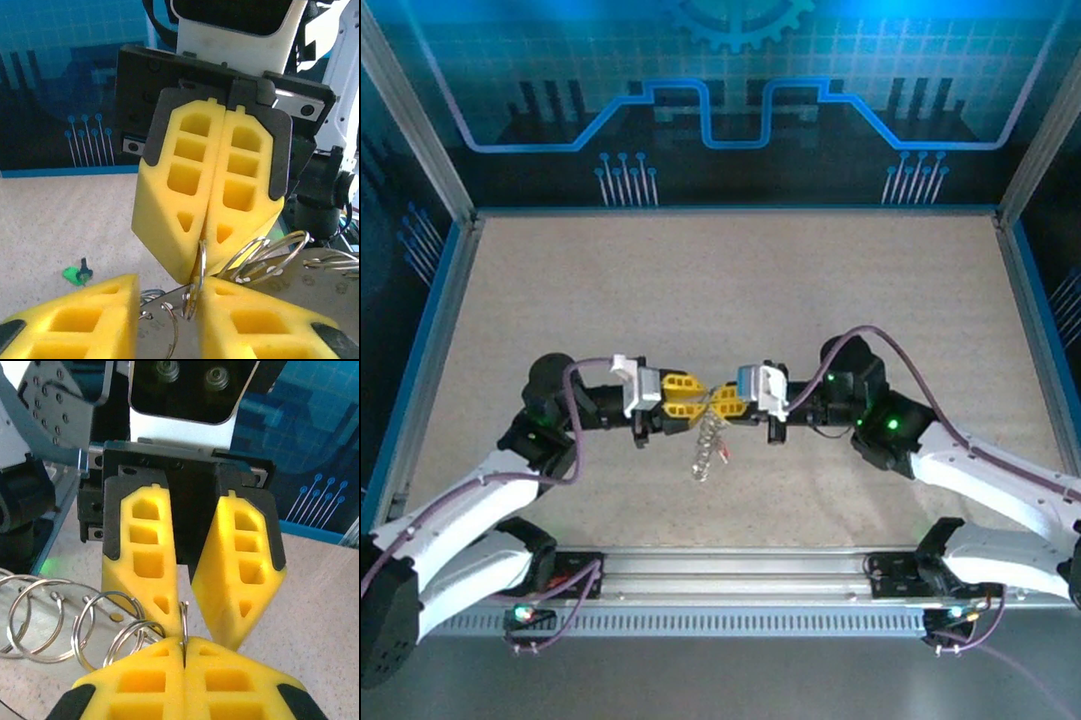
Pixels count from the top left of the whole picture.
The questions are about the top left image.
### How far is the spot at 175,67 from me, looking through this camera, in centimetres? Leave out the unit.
13.0

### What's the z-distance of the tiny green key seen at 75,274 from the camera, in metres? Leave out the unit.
0.438

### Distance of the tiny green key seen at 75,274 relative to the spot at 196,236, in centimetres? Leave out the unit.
39.9

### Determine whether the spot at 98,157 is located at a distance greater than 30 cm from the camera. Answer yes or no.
yes

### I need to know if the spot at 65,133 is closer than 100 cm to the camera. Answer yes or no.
yes

